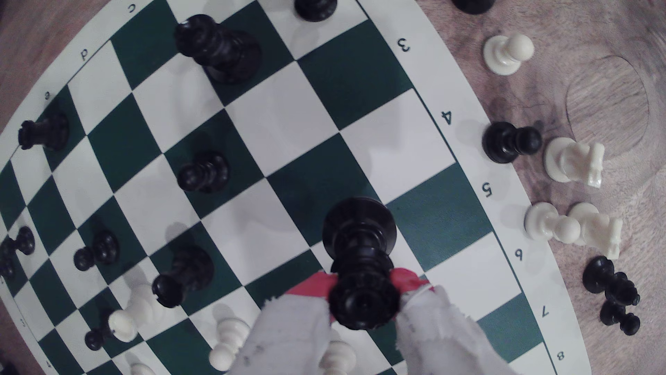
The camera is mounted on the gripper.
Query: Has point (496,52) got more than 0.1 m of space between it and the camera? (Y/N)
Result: Y
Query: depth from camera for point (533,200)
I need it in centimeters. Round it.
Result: Measured from the camera, point (533,200) is 18 cm away.
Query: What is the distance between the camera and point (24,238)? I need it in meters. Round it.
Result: The camera sees point (24,238) at a depth of 0.18 m.
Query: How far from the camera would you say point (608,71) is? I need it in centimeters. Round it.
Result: Point (608,71) sits 17 cm from the camera.
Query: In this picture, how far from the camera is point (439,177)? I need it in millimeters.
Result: From where the picture was taken, point (439,177) is about 182 mm away.
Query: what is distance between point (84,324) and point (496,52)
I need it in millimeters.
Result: The estimated distance from point (496,52) to point (84,324) is 267 mm.
